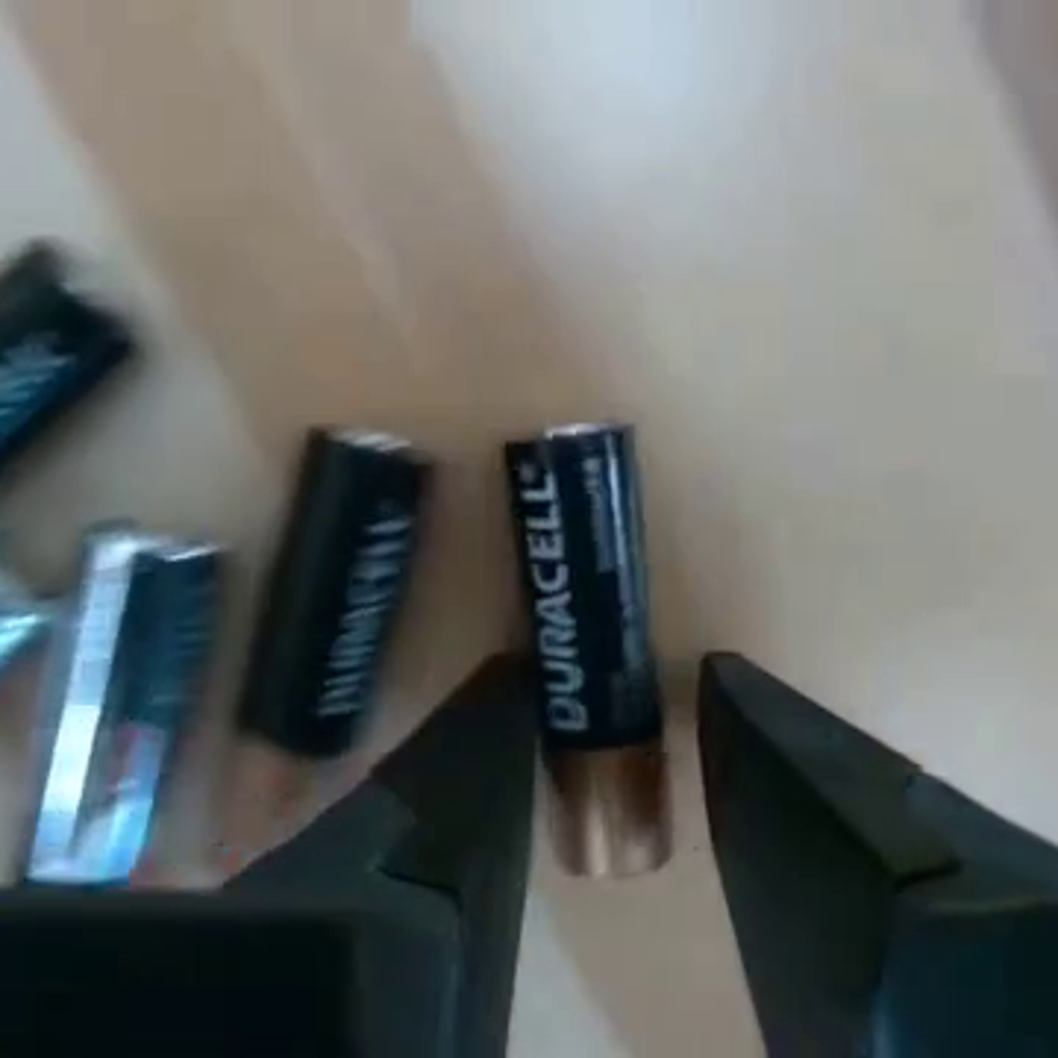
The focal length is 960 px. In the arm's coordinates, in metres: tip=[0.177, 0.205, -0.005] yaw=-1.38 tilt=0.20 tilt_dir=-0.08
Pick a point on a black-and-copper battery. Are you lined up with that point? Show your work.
Black-and-copper battery: pixel (574, 480)
Spot straight below the gripper: (609, 703)
Gap right in the picture: about -0.005 m
Gap up in the picture: about 0.026 m
Picture right, in the arm's axes = (cos(yaw), sin(yaw)) = (cos(-1.38), sin(-1.38)) = (0.190, -0.982)
Picture up, in the arm's axes = (-sin(yaw), cos(yaw)) = (0.982, 0.190)
Move = gap right * picture right + gap up * picture up = -0.005 * (0.190, -0.982) + 0.026 * (0.982, 0.190) = (0.025, 0.010) m
New position = tip + move = (0.177, 0.205) + (0.025, 0.010) = (0.202, 0.215) m
Length of the move = sqrt(0.025^2 + 0.010^2) = 0.027 m
Lined up (within 0.02 m)? 0.027 >= 0.02, so no
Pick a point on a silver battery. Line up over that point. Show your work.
Silver battery: pixel (130, 650)
Spot straight below the gripper: (609, 703)
Gap right in the picture: about -0.049 m
Gap up in the picture: about 0.009 m
Picture right, in the arm's axes = (cos(yaw), sin(yaw)) = (cos(-1.38), sin(-1.38)) = (0.190, -0.982)
Picture up, in the arm's axes = (-sin(yaw), cos(yaw)) = (0.982, 0.190)
Move = gap right * picture right + gap up * picture up = -0.049 * (0.190, -0.982) + 0.009 * (0.982, 0.190) = (0.000, 0.050) m
New position = tip + move = (0.177, 0.205) + (0.000, 0.050) = (0.177, 0.255) m
Length of the move = sqrt(0.000^2 + 0.050^2) = 0.050 m
Lined up before moving (within 0.02 m)? 0.050 >= 0.02, so no
